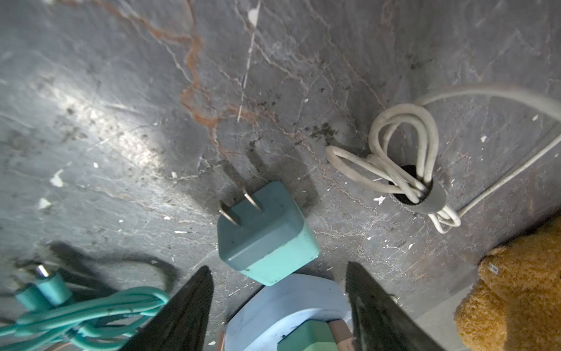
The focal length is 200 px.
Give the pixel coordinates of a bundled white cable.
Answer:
(433, 144)

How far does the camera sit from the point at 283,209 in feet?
0.293

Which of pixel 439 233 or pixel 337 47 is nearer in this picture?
pixel 337 47

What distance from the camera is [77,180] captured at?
77 millimetres

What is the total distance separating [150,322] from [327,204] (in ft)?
0.340

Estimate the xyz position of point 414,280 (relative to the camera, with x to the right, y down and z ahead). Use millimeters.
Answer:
(199, 156, 289)

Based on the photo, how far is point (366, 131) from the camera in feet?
0.358

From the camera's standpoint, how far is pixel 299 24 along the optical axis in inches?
2.84

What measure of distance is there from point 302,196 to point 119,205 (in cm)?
9.2

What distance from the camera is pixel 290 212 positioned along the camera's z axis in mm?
89

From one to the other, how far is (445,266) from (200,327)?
373 millimetres

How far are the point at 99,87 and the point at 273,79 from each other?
0.059 meters

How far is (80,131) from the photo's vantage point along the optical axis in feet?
0.225

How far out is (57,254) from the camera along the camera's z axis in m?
0.091

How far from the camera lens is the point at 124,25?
58 mm

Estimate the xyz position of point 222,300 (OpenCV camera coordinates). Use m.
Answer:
(-0.045, 0.098, 0.154)

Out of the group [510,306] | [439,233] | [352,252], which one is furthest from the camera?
[510,306]

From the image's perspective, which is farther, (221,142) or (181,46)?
(221,142)

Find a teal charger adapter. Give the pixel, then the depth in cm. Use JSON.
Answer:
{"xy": [263, 234], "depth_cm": 8.8}
